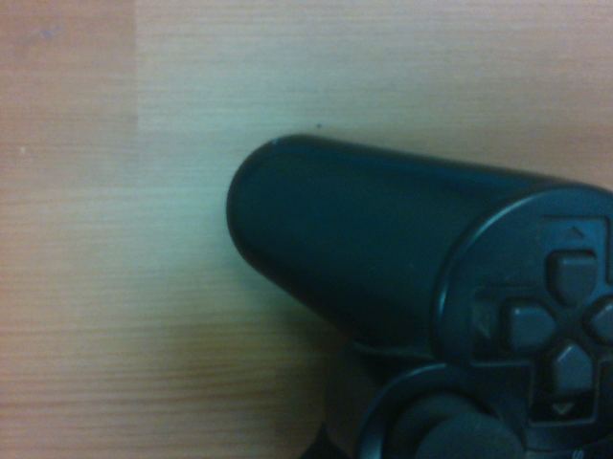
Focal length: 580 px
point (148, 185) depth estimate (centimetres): 13.8
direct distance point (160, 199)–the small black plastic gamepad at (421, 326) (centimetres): 7.6
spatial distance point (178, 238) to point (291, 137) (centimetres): 3.6
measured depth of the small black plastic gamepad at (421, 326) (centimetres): 8.7
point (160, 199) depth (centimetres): 13.8
